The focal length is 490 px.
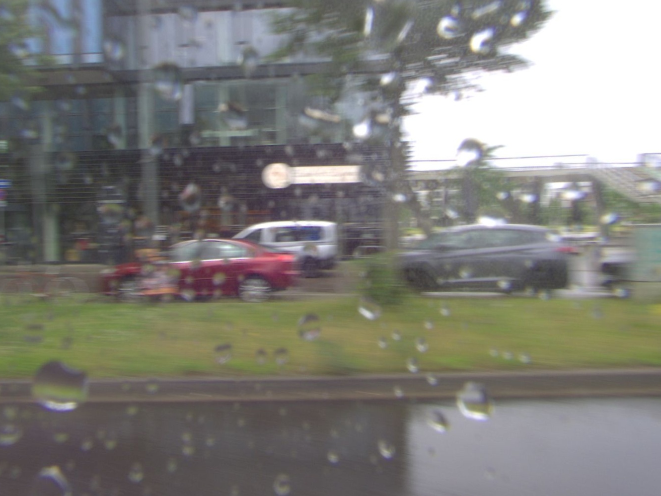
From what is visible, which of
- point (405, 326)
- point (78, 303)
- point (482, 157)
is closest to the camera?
point (405, 326)

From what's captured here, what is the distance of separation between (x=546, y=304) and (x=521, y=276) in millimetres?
1925

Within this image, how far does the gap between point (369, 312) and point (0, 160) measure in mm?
21457

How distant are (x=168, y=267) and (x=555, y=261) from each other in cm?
789

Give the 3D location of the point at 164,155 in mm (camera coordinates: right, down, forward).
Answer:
(-7513, -4028, 21372)

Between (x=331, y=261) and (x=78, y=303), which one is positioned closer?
(x=78, y=303)

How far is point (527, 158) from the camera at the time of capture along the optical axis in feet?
153

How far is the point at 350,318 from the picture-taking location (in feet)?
24.9

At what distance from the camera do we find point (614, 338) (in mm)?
6117

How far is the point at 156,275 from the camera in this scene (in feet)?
28.9

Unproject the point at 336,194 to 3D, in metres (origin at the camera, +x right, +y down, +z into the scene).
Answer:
(0.21, -2.29, 21.81)

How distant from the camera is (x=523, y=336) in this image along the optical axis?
6252 millimetres

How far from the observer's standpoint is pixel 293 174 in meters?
21.0

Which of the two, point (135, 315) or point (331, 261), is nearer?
point (135, 315)

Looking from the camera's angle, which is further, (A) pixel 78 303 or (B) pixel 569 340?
(A) pixel 78 303

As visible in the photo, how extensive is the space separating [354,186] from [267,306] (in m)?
14.0

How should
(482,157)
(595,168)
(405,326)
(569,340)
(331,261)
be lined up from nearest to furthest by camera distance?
(569,340) < (405,326) < (331,261) < (482,157) < (595,168)

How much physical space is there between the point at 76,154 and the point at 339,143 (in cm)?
1201

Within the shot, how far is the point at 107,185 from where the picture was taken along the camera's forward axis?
67.8ft

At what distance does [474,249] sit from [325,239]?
5978 mm

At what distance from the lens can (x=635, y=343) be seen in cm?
582

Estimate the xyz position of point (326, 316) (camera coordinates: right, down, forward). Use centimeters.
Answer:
(-8, 103, 767)

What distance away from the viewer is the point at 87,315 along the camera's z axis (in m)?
7.88
